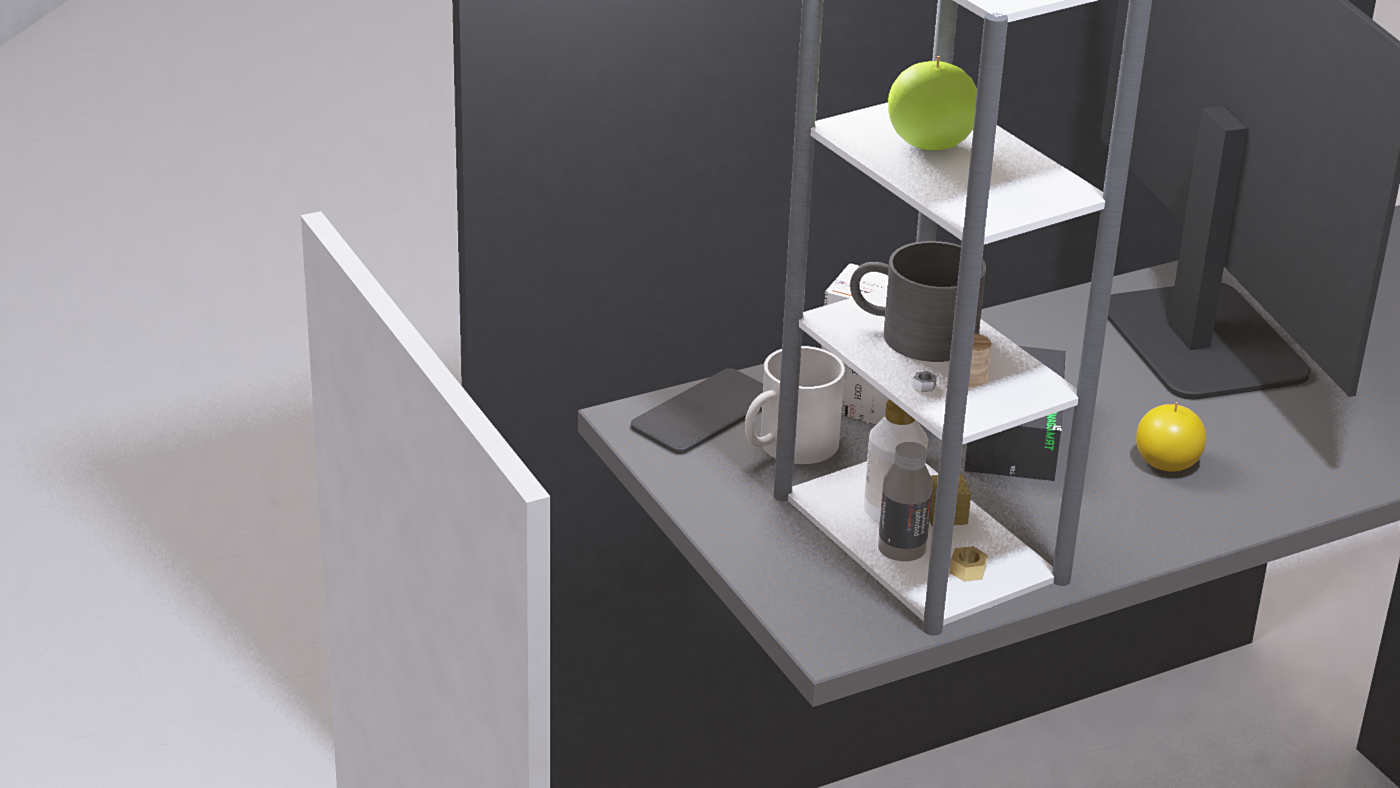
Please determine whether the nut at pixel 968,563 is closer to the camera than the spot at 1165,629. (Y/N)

Y

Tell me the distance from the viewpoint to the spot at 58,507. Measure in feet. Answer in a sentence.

The range from the camera to the spot at 58,507 is 13.3 ft.

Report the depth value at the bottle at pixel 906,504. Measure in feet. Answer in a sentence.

The bottle at pixel 906,504 is at a depth of 7.7 ft.

